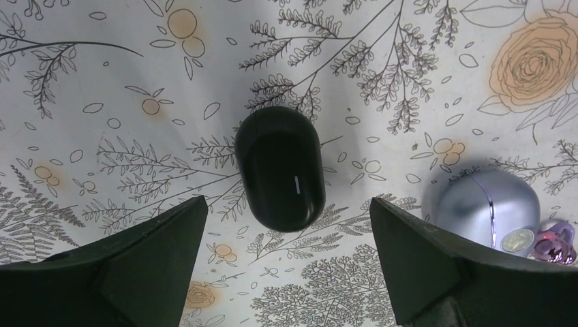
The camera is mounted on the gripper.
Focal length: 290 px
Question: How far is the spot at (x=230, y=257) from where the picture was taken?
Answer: 19.0 centimeters

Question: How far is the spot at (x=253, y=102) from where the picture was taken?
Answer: 14.0 centimeters

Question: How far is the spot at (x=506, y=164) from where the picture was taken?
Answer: 15.5 centimeters

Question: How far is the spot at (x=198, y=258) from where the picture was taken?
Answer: 19.2 centimeters

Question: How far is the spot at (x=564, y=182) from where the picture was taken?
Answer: 16.0 centimeters

